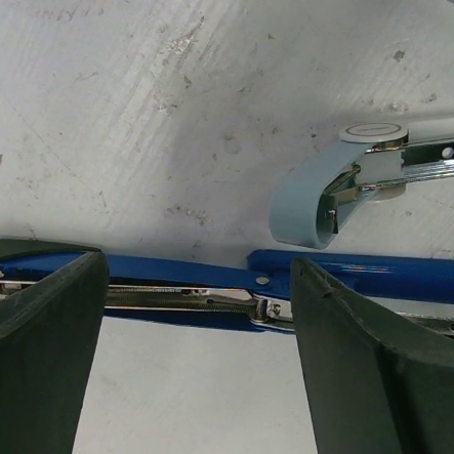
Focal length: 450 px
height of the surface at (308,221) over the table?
About 7.0 centimetres

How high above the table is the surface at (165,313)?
About 2.5 centimetres

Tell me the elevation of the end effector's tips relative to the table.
About 6.3 centimetres

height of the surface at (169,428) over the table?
About 0.0 centimetres

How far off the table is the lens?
About 19.3 centimetres

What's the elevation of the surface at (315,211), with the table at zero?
About 7.0 centimetres

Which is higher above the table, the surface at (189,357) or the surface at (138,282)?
The surface at (138,282)

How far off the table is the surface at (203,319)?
About 2.5 centimetres

